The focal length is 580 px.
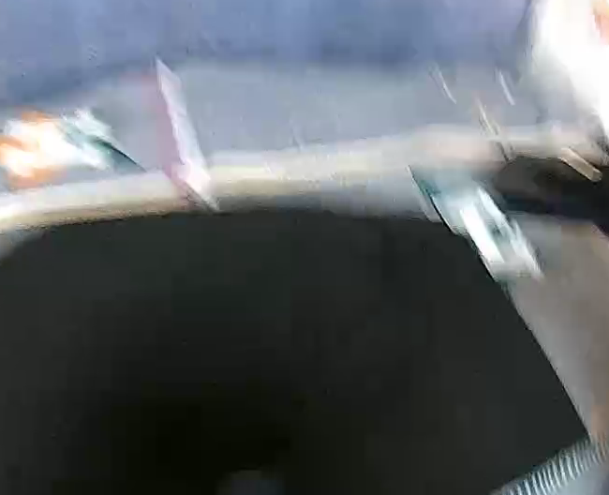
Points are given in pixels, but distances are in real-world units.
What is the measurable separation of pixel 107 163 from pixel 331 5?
23.1 cm

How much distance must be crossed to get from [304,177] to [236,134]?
5.7cm

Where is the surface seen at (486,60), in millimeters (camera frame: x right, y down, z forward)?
(178, -197, 551)

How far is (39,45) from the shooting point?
0.350 metres

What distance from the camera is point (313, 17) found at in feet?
1.430

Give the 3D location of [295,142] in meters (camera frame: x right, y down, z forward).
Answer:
(-0.007, -0.063, 0.348)

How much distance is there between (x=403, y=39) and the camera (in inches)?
19.22

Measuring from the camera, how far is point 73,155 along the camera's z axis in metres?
0.311

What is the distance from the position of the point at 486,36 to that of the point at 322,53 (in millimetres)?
185

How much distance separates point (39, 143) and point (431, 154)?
24.7cm

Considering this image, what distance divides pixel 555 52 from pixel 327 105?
0.274 m

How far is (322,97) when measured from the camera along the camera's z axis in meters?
0.404

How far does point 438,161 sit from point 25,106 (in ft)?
0.933

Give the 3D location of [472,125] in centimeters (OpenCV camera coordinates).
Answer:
(12.4, -9.6, 42.0)

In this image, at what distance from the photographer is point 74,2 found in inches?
13.52

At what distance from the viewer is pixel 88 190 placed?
28.7cm

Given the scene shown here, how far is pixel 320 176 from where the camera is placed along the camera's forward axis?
0.325 meters

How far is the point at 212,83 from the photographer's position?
1.304 feet
